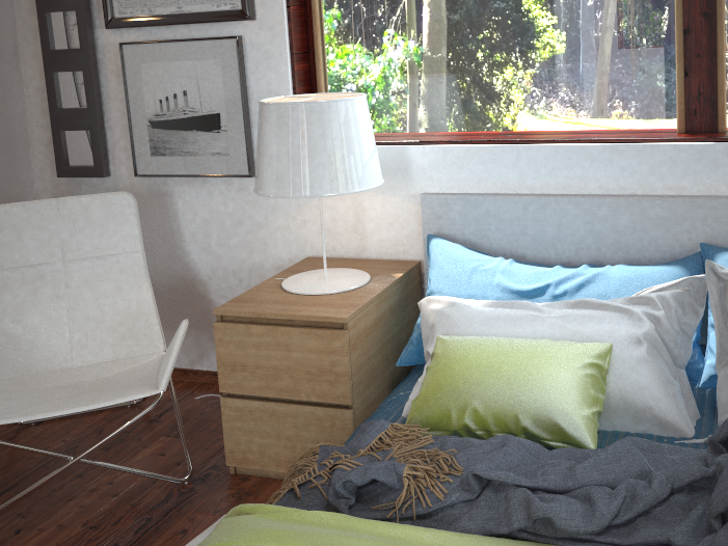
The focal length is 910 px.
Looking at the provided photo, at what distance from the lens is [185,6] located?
3.18 metres

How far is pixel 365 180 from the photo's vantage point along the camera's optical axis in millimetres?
2695

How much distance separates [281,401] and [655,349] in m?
1.08

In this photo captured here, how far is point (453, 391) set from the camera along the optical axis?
224 cm

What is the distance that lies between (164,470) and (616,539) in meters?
1.66

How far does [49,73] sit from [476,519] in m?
2.52

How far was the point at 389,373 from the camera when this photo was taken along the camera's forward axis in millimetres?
2868

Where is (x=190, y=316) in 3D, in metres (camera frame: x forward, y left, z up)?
(3.55, 0.66, -0.16)

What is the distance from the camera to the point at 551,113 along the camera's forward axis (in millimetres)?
2928

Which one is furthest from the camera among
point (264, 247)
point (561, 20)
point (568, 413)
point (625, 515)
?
point (264, 247)

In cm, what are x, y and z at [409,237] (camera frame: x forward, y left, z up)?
(310, -16, 12)

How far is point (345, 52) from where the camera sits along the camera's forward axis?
3162 millimetres

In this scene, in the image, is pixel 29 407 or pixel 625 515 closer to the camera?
pixel 625 515

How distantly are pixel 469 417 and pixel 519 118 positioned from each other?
3.89 ft

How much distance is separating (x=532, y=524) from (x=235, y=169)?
192cm

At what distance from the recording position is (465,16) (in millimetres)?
2954

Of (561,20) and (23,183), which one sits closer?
(561,20)

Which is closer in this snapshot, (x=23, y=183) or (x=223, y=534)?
(x=223, y=534)

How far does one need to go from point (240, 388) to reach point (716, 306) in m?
1.36

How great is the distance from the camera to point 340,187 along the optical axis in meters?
2.65

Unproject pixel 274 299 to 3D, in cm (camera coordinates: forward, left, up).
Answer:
(277, 26, -7)

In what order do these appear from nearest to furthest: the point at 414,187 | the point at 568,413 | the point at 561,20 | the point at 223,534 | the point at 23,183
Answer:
the point at 223,534, the point at 568,413, the point at 561,20, the point at 414,187, the point at 23,183

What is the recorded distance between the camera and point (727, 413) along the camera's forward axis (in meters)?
2.19
